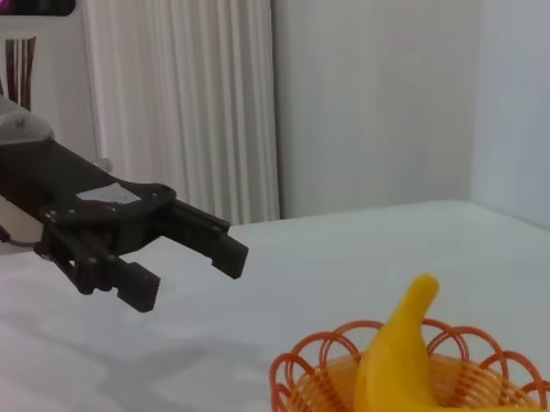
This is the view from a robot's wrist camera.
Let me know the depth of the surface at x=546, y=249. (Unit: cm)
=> The camera is 67.0 cm from the surface at x=546, y=249.
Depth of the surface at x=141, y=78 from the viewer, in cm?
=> That's 168.5 cm.
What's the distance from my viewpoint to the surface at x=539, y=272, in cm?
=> Close to 61.0 cm.
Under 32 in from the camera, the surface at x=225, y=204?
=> no
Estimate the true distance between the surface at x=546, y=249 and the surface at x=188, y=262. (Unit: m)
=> I'd say 0.313 m.
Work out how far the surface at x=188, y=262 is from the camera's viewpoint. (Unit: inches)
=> That's 26.8 in.
